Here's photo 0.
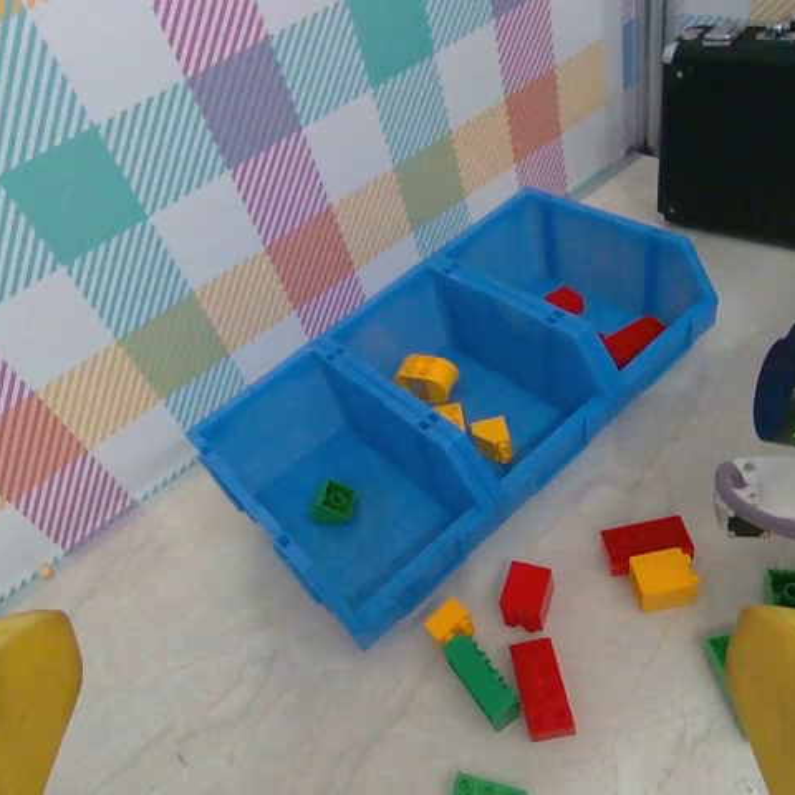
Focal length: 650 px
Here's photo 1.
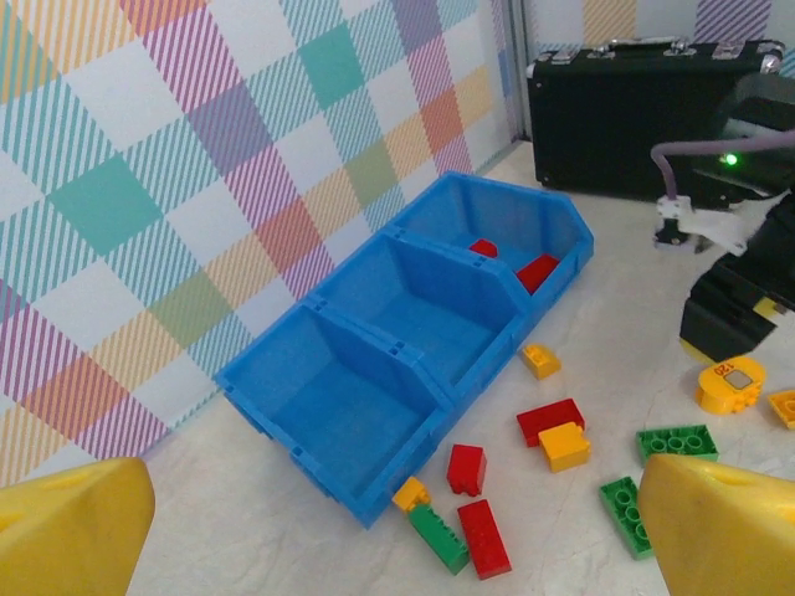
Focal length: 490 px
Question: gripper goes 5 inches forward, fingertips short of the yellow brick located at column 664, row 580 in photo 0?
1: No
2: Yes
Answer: 2

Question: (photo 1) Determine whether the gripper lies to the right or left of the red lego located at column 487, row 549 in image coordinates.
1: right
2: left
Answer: 2

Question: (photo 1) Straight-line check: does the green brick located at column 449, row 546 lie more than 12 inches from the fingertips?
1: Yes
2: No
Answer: 1

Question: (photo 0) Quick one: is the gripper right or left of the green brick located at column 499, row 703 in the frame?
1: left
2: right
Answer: 1

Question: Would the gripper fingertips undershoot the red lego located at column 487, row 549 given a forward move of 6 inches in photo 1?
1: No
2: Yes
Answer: 2

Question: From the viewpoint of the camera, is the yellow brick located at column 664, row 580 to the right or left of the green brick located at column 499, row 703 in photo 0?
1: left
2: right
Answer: 2

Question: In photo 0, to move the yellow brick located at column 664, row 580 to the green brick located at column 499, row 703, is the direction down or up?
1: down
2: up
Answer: 1

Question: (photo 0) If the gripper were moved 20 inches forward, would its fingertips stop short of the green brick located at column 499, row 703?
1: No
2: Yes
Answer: 1

